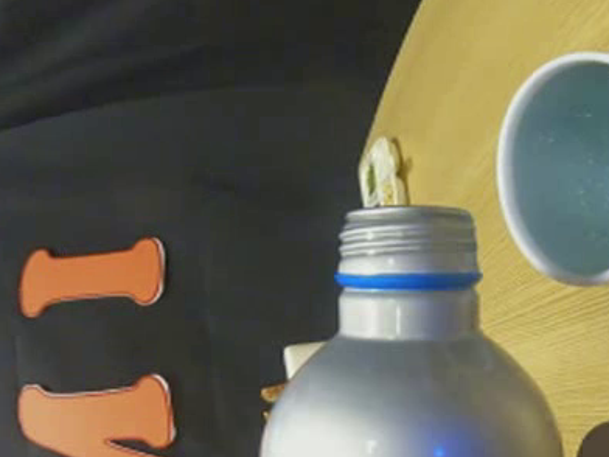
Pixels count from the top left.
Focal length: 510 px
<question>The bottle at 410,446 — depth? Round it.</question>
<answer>about 7cm</answer>
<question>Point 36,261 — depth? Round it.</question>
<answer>about 69cm</answer>
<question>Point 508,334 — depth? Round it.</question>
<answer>about 27cm</answer>
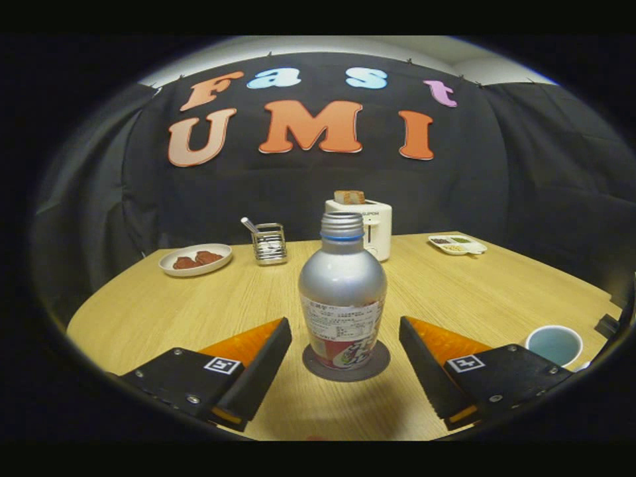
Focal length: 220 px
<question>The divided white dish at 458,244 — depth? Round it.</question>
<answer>about 49cm</answer>
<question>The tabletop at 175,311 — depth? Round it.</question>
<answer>about 27cm</answer>
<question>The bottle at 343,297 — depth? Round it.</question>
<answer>about 13cm</answer>
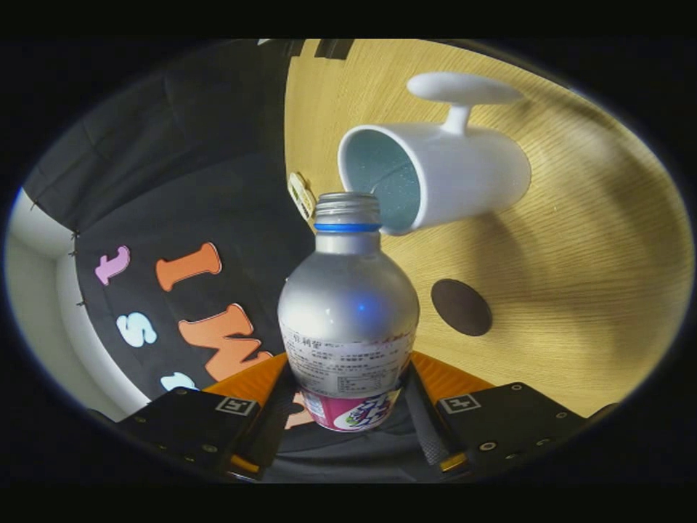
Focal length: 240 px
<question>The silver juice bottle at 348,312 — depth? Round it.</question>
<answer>about 9cm</answer>
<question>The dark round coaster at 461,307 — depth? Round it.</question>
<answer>about 20cm</answer>
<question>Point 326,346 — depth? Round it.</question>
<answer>about 9cm</answer>
